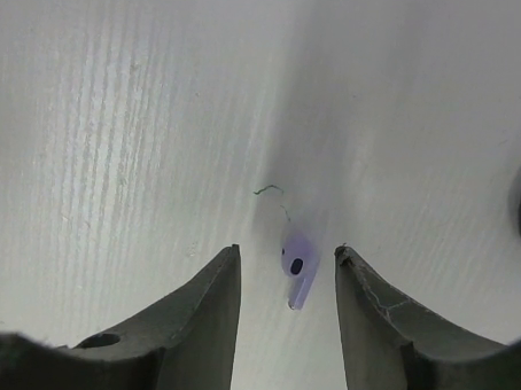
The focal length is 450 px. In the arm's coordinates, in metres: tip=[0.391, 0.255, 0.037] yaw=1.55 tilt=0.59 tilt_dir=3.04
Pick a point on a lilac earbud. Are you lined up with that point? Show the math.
Lilac earbud: pixel (300, 257)
Spot straight below the gripper: (284, 230)
Gap right in the image ~ 0.005 m
Gap up in the image ~ -0.012 m
Image right, in the arm's axes = (cos(yaw), sin(yaw)) = (cos(1.55), sin(1.55)) = (0.021, 1.000)
Image up, in the arm's axes = (-sin(yaw), cos(yaw)) = (-1.000, 0.021)
Move = gap right * image right + gap up * image up = 0.005 * (0.021, 1.000) + (-0.012) * (-1.000, 0.021) = (0.012, 0.005) m
Goal = tip + move = (0.391, 0.255) + (0.012, 0.005) = (0.403, 0.260) m
Length of the move = sqrt(0.012**2 + 0.005**2) = 0.013 m
Lined up (within 0.02 m)? 0.013 < 0.02, so yes
